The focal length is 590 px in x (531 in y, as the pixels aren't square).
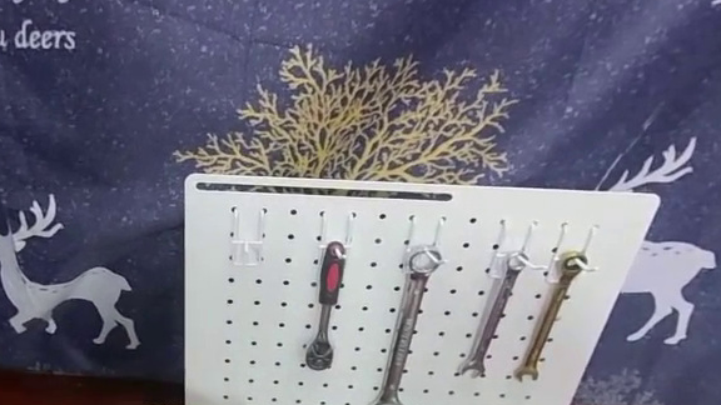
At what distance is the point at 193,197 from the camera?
506 mm

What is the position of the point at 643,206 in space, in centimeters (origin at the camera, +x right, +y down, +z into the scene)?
(23.2, 0.9, 56.6)

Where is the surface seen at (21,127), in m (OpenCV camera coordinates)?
(-0.279, -0.074, 0.462)

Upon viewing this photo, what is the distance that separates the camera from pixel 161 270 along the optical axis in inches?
22.17

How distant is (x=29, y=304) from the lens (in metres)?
0.541

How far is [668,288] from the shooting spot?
2.289ft

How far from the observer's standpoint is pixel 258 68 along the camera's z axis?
1.535 feet

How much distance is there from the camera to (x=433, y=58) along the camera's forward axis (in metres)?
0.534

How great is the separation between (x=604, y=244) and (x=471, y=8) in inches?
9.79

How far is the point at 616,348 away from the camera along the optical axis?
2.357ft

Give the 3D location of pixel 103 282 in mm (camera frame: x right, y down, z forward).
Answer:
(-264, 88, 570)

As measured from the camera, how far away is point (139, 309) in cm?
59.2

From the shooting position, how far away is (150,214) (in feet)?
1.660
